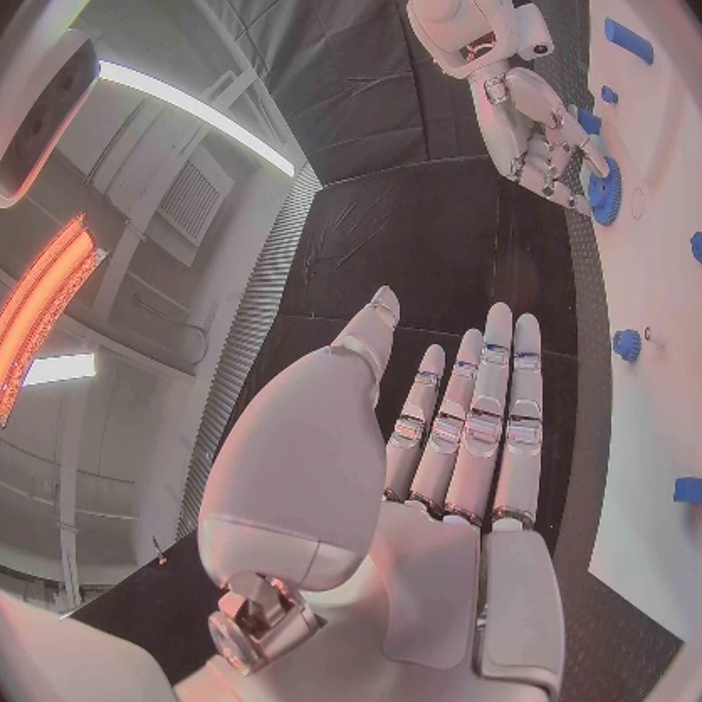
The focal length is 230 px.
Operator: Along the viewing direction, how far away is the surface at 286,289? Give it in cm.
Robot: It's 123.2cm away.
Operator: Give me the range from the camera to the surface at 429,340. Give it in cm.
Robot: Close to 71.9cm.
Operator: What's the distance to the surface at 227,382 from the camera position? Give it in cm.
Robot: Maybe 141.8cm.
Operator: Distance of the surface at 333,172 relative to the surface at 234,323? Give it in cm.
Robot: Around 111.0cm, point to point.
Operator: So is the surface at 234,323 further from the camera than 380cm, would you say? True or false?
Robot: False
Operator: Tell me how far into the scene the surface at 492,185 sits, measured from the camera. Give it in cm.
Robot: It's about 75.6cm away.
